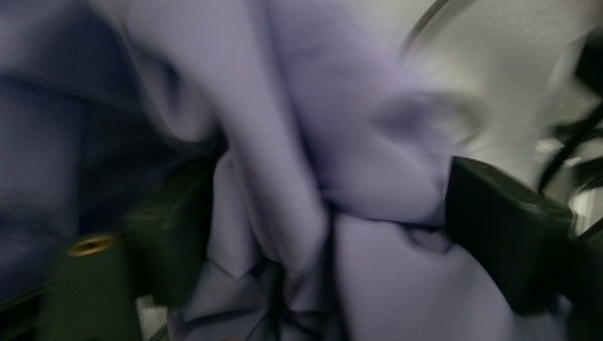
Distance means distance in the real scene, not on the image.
Measure pixel 515,266 to pixel 384,208, straight line. -> ~3.3 centimetres
I'd like the distance from the camera to pixel 384,208. -> It's about 8.2 centimetres away.
Let me know the depth of pixel 144,257. -> Roughly 6.9 centimetres from the viewpoint.
distance from pixel 306,60 to pixel 546,20? -> They're about 21.1 centimetres apart.
At what distance from the camera does pixel 515,266 appear? -> Around 7.4 centimetres.
distance camera pixel 519,40 -> Maybe 18.9 centimetres.
distance from camera to pixel 306,60? -> I'd estimate 8.0 centimetres.
In this picture, how far from the camera is pixel 542,93? -> About 18.4 centimetres.
